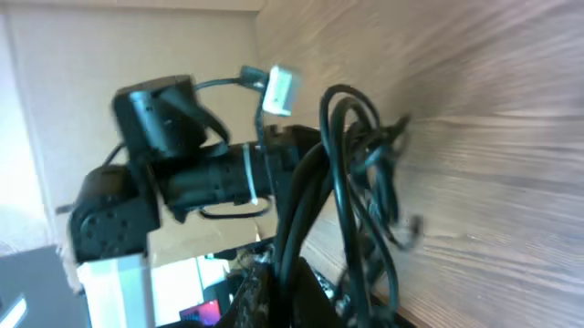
Query: Tell me the distance between pixel column 301, row 102 and pixel column 320, row 84. (in mm) Roughly is fine.
Result: 114
Query: Tell me the distance between pixel column 488, row 50 and pixel column 304, row 305. (in mm) Roughly is fine.
Result: 380
Query: Tell me the distance between pixel column 266, row 186 and pixel column 468, row 107. (in mm) Roughly is fine.
Result: 274
Query: Identify whichever of pixel column 465, row 181 and pixel column 266, row 186 lies farther from the camera.
Result: pixel column 465, row 181
Query: closest to cam between pixel column 488, row 50 and pixel column 304, row 305?
Result: pixel column 304, row 305
Query: Pick the farther one: pixel column 301, row 102 or pixel column 320, row 84.
Result: pixel column 301, row 102
Query: How far does pixel column 468, row 107 lie from the point of view of this shot in mm? Roughly is fine.
Result: 363
